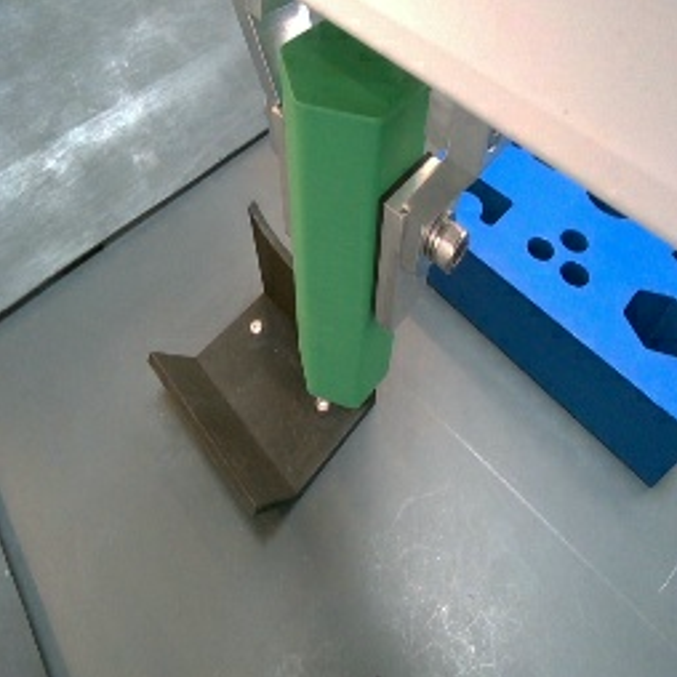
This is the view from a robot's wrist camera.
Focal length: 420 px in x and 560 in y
the dark fixture near (259,414) further than 50 cm from cam
Answer yes or no. -> no
